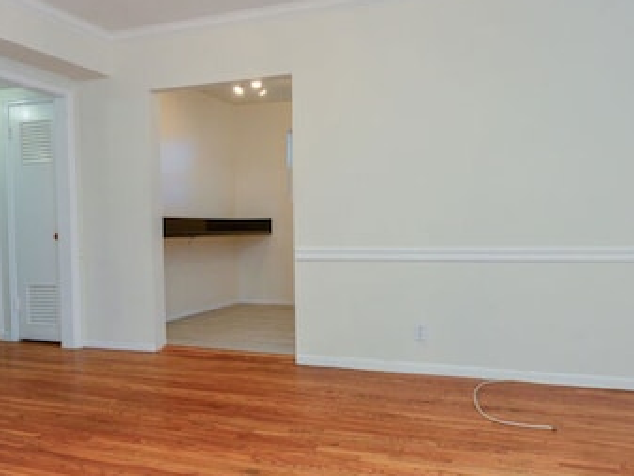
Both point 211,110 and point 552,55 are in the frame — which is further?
point 211,110

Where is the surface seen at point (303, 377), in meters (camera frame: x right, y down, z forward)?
(-0.09, 0.95, 3.65)

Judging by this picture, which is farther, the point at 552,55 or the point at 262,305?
the point at 262,305

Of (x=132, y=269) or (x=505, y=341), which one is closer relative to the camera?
(x=505, y=341)

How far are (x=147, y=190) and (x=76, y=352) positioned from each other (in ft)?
4.83

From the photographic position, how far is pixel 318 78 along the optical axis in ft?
12.9

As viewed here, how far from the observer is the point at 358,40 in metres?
3.81

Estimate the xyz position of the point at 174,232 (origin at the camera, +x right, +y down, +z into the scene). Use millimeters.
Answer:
(-1358, -46, 5199)

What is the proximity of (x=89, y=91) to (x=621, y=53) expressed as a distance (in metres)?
3.97

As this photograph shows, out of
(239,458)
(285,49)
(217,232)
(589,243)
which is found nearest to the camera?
(239,458)

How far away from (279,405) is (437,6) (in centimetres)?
272

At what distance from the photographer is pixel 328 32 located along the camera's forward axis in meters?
3.89

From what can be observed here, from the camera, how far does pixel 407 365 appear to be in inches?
146

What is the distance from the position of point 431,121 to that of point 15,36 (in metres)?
2.85

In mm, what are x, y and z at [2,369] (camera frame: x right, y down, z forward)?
(-2294, 968, 3967)

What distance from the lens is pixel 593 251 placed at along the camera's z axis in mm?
3292

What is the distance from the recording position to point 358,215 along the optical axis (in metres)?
3.85

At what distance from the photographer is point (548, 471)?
2159mm

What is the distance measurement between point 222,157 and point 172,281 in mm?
1802

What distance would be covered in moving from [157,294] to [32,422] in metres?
1.78

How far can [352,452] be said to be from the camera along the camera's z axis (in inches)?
93.6

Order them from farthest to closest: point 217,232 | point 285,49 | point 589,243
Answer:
1. point 217,232
2. point 285,49
3. point 589,243

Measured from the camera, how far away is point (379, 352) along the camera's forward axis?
3803 millimetres
